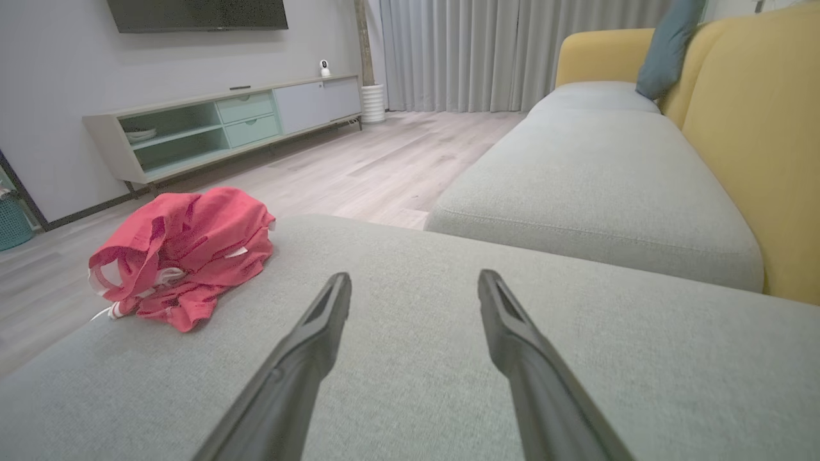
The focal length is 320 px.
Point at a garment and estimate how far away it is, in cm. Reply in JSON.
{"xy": [189, 247], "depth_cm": 35.7}
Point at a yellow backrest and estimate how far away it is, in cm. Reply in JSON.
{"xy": [753, 111], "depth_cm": 61.6}
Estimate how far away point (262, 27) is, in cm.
235.2
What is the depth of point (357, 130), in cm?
317.9
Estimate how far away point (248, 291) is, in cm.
37.7
